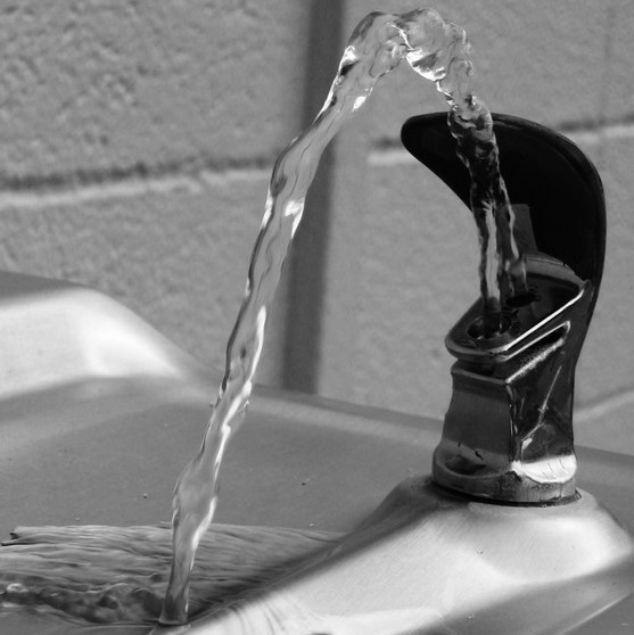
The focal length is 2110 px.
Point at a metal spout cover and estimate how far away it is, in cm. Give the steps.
Location: (538, 332)
Edge pixels: (511, 500), (532, 124)
Size in the image = sqrt((532 - 511)**2 + (500 - 124)**2) = 377 px
Physical size ~ 9.0 cm
Distance = focal length * physical size / size in the image = 2110 * 9.0 / 377 = 50.4 cm
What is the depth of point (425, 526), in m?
0.495
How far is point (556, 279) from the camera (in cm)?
50.6
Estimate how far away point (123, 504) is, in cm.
53.1
